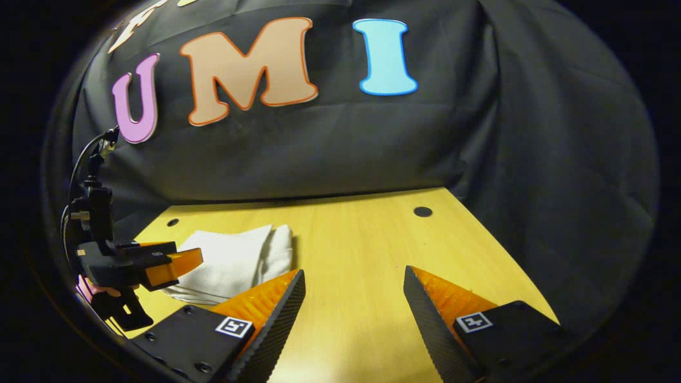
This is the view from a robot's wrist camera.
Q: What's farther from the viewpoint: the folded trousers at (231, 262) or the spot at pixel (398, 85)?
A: spot at pixel (398, 85)
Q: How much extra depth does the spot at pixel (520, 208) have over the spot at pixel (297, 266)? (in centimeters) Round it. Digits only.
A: 11
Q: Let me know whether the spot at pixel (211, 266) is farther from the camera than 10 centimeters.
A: Yes.
